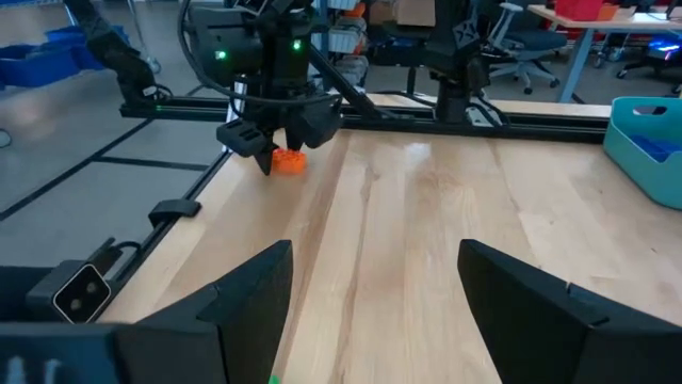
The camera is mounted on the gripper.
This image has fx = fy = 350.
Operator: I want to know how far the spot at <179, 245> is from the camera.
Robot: From the viewpoint of this photo, the spot at <179, 245> is 38.3 cm away.
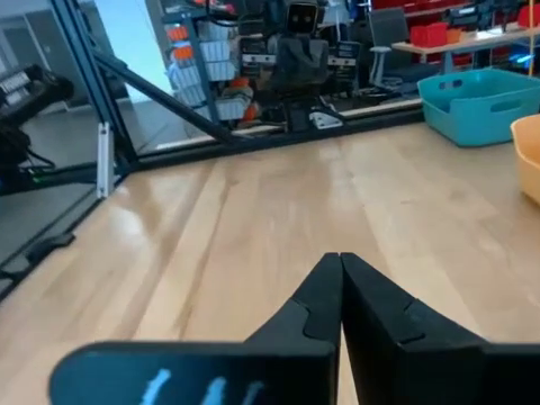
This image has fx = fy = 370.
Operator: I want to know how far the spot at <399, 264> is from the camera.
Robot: From the viewpoint of this photo, the spot at <399, 264> is 33.1 cm away.
